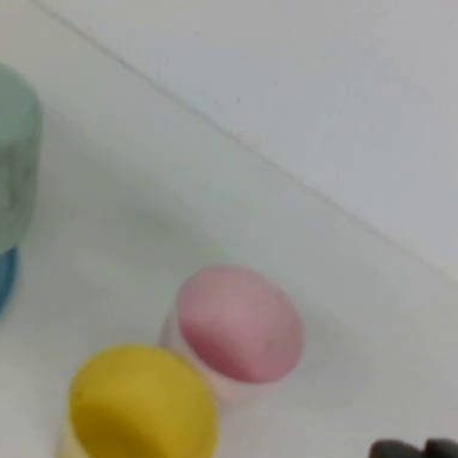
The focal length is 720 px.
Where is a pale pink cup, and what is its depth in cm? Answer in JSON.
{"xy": [231, 325], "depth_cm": 44.3}
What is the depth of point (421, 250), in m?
0.586
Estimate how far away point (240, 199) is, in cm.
56.7
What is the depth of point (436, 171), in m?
0.531
